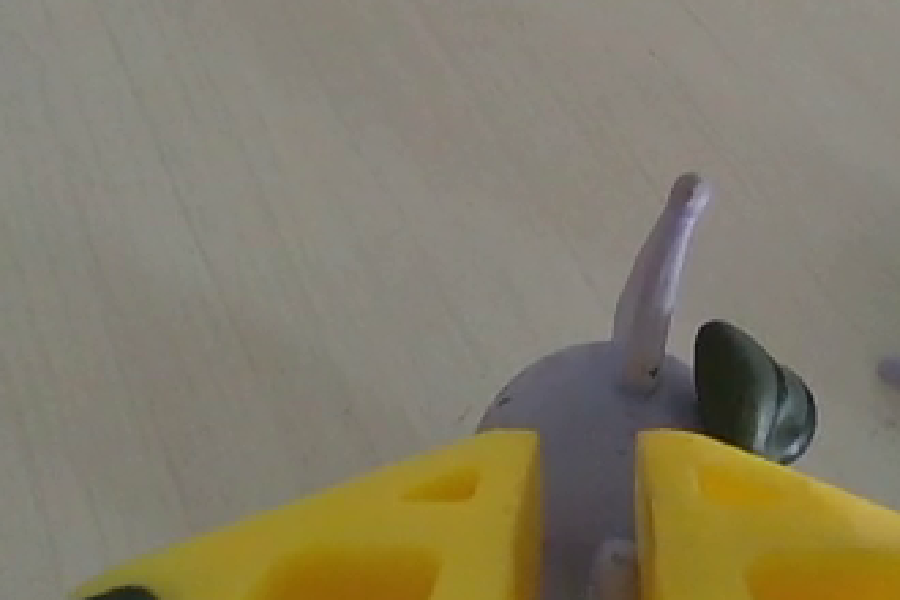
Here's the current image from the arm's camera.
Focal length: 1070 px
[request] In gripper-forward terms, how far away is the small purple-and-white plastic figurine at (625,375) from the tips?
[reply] 0.5 inches.
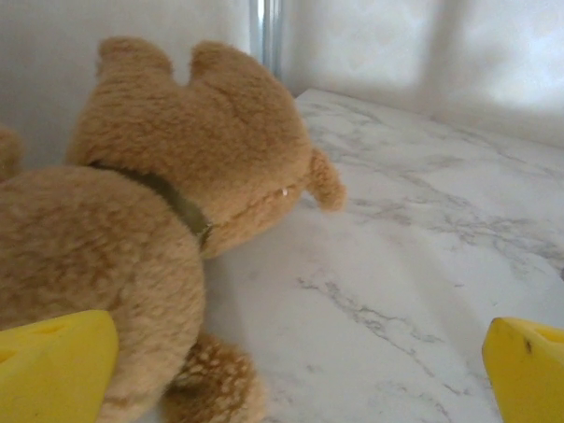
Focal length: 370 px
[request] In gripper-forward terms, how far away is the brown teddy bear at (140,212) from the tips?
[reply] 2.7 inches.
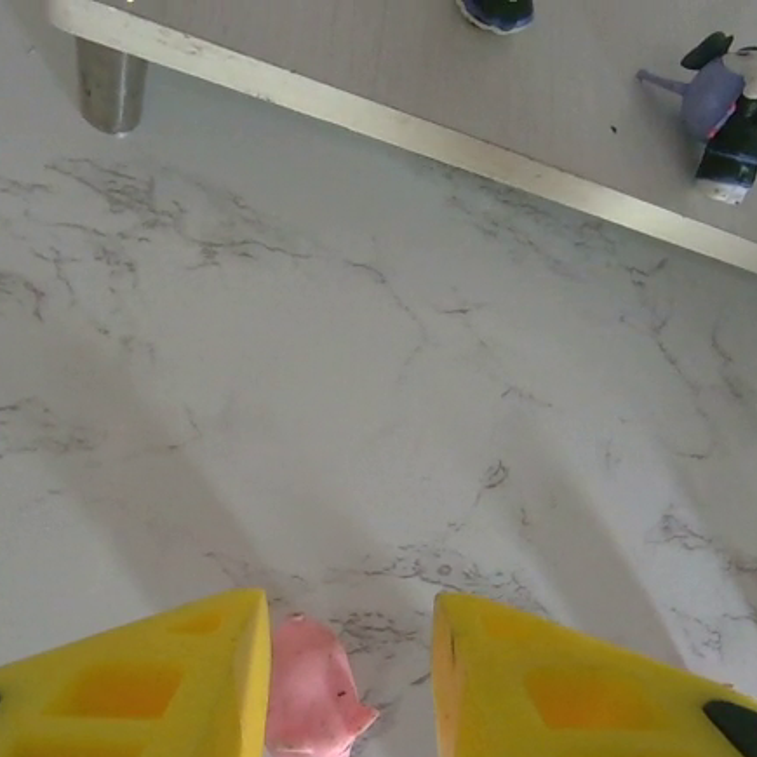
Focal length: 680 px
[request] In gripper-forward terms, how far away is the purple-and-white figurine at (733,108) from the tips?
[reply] 7.8 inches.
